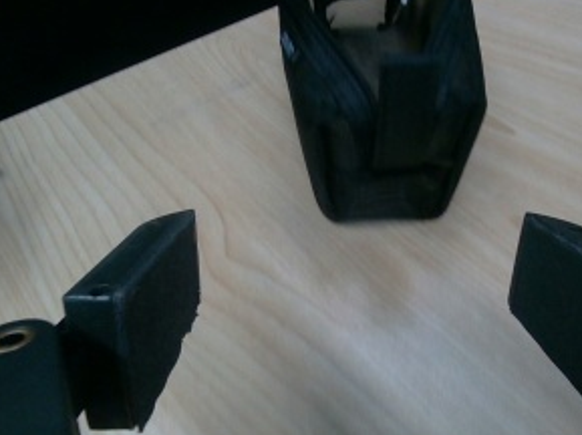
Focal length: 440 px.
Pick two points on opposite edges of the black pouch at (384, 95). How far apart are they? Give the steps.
Actual size ~ 7.0 cm
Endpoints: (293, 102), (484, 88)
Size in the image = sqrt((484 - 293)**2 + (102 - 88)**2) = 192 px
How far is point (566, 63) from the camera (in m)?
0.278
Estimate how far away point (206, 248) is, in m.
0.198
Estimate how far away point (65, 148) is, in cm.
26.0
